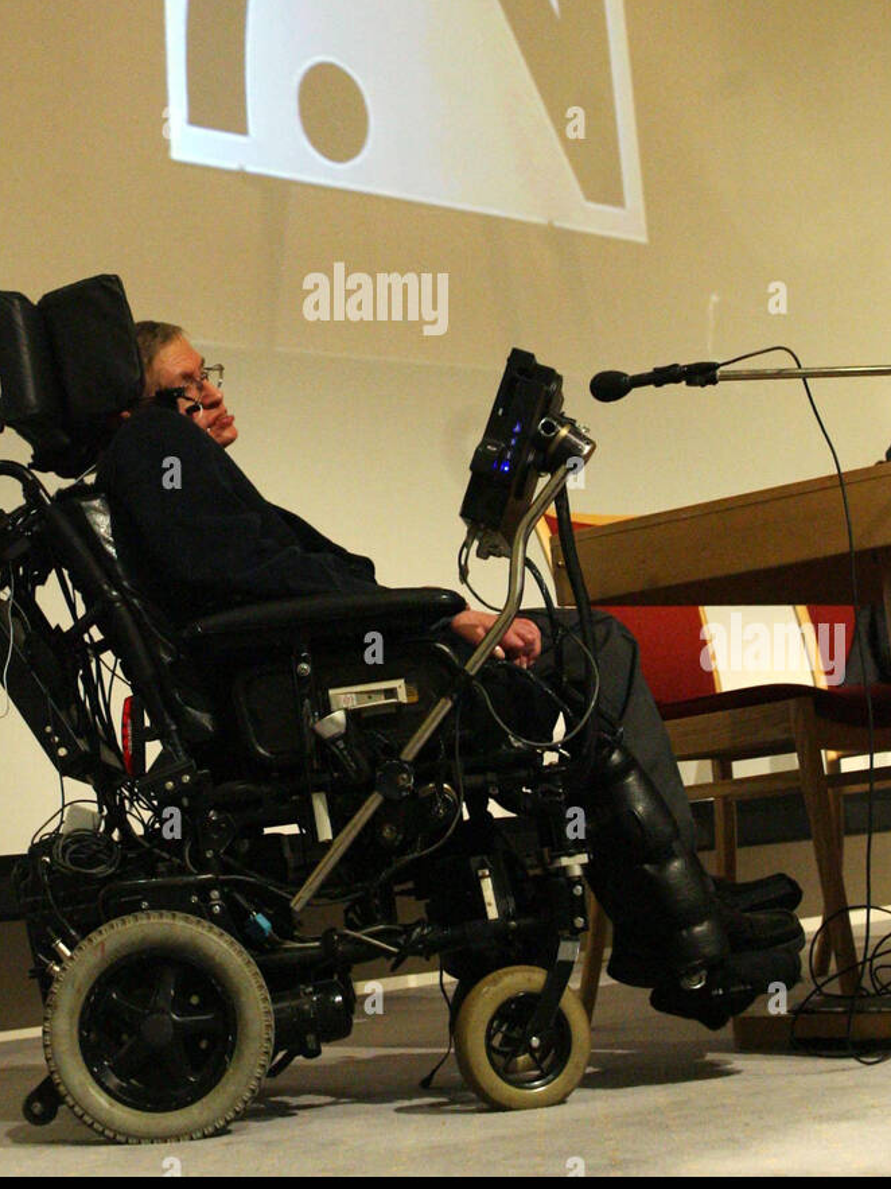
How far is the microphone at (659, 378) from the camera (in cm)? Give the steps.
Edge pixels: (588, 388), (718, 375)
True size across the view ≈ 14.7 cm
Apparent size = √((718 - 588)² + (388 - 375)²) = 131 px
Focal length ≈ 1810 px
Depth = focal length · true size / apparent size = 1810 · 14.7 / 131 = 203.1 cm
